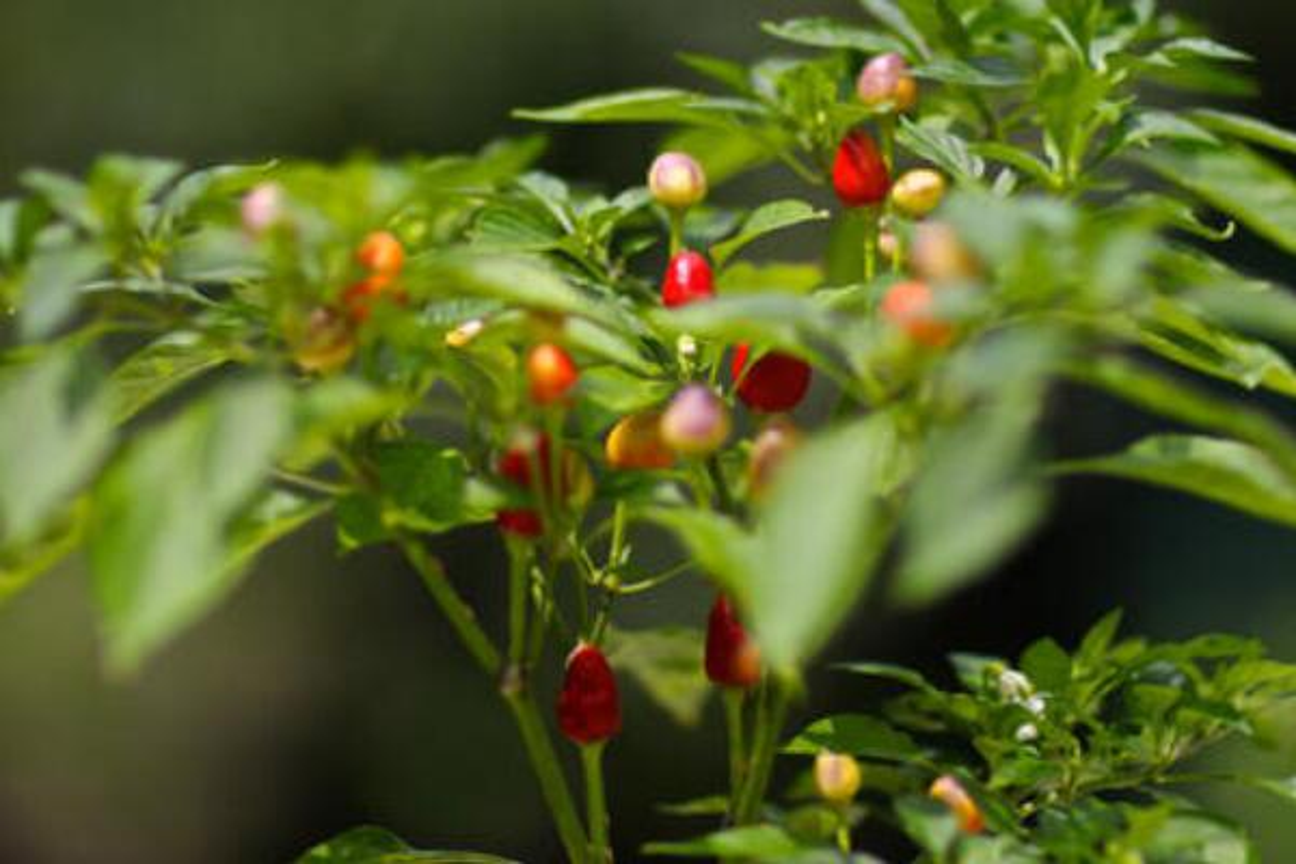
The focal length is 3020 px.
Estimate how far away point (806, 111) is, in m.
0.656
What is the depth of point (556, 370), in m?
0.536
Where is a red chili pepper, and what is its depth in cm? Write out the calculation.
Position in the image: (588, 698)
Endpoints: (586, 642), (590, 741)
Apparent size = sqrt((590 - 586)^2 + (741 - 642)^2) = 99 px
Physical size ≈ 2.0 cm
Distance from the camera = focal length * physical size / apparent size = 3020 * 2.0 / 99 = 61.0 cm
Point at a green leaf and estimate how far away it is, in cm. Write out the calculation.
Position in the image: (180, 517)
Endpoints: (109, 666), (251, 383)
Apparent size = sqrt((251 - 109)^2 + (666 - 383)^2) = 317 px
Physical size ≈ 4.9 cm
Distance from the camera = focal length * physical size / apparent size = 3020 * 4.9 / 317 = 46.7 cm
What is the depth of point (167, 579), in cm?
45.8
